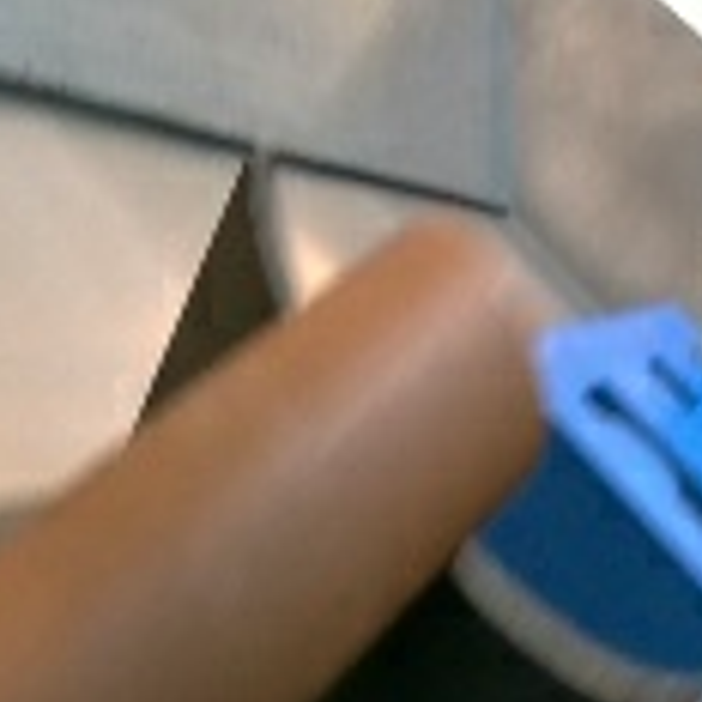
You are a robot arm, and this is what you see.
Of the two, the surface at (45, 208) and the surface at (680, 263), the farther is the surface at (680, 263).
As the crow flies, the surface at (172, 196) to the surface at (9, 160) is 6.4 cm.
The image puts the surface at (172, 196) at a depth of 36.1 cm.
